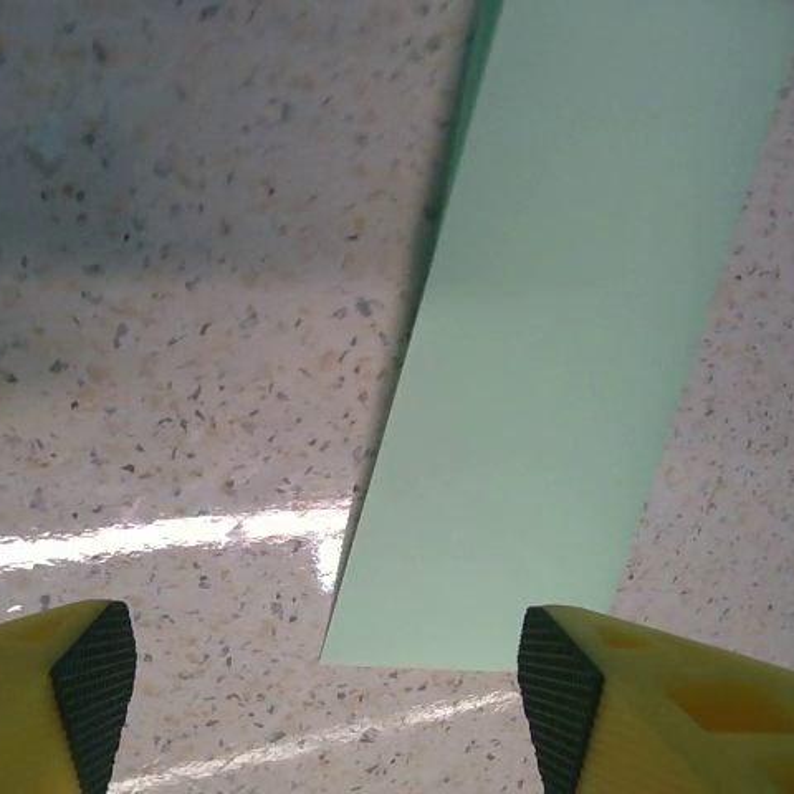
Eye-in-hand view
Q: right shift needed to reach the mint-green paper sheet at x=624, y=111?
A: yes
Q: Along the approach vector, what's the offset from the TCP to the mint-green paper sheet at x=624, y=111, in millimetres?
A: 108 mm
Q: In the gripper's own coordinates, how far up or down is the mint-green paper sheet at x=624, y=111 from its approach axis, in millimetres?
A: 64 mm up
